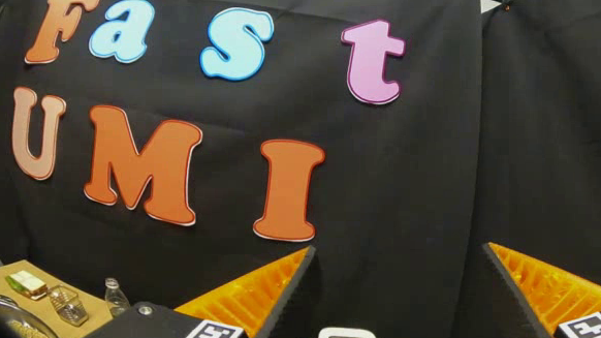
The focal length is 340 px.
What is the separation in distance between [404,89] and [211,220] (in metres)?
0.671

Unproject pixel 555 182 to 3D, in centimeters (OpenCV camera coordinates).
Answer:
(60.9, 7.0, 63.4)

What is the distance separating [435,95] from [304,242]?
59.6cm

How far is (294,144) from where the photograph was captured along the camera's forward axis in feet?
2.768

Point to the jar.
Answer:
[65, 305]

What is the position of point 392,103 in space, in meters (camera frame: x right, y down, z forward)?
(0.253, -0.202, 0.861)

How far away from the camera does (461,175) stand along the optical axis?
0.853 meters

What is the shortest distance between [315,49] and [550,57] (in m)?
0.662

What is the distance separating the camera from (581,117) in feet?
1.796

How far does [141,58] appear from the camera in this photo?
809 mm

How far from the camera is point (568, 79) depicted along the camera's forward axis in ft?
1.918

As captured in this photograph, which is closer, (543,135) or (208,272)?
(543,135)

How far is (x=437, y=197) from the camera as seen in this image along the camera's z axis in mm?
867

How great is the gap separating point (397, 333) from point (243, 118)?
2.779ft

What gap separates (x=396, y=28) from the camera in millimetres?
847

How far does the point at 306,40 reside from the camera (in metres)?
0.830

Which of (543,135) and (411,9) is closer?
(543,135)

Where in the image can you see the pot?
[20, 329]
